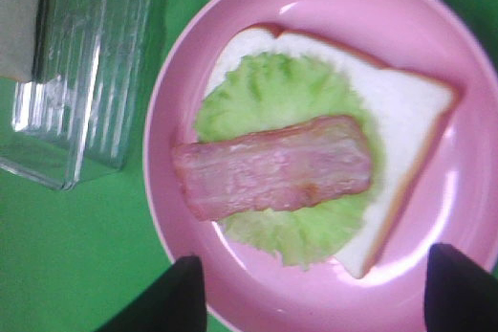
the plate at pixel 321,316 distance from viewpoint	11 inches.
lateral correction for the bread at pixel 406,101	Right.
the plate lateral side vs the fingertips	Right.
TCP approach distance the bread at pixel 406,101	5 inches.
